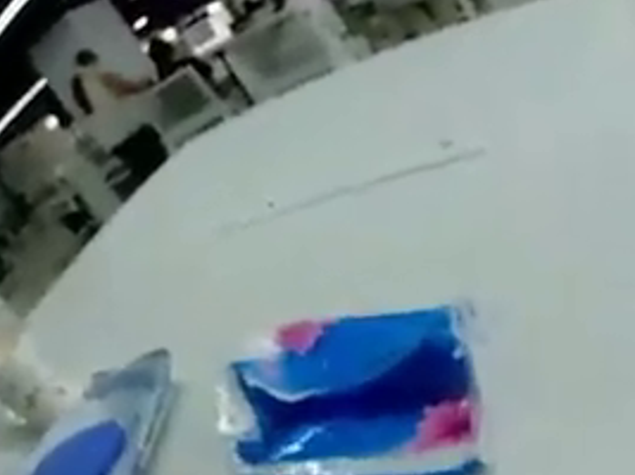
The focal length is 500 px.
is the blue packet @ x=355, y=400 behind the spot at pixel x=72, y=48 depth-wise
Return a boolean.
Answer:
False
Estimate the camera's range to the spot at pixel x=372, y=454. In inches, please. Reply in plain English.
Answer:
The distance from the camera to the spot at pixel x=372, y=454 is 8.4 in.
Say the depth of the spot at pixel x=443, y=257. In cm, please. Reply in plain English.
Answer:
The z-distance from the camera to the spot at pixel x=443, y=257 is 31.8 cm.
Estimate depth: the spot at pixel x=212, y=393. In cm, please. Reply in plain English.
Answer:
In camera coordinates, the spot at pixel x=212, y=393 has a depth of 31.7 cm.
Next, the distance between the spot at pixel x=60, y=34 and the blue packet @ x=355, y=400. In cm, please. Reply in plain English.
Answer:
The estimated distance from the blue packet @ x=355, y=400 to the spot at pixel x=60, y=34 is 511.6 cm.
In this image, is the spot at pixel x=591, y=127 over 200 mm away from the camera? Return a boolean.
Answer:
True
